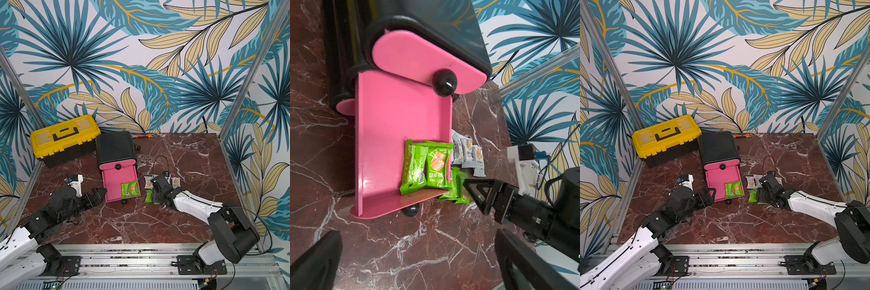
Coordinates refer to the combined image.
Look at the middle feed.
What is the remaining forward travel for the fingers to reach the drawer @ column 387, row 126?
Roughly 16.5 cm
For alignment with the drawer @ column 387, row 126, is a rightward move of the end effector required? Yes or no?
No
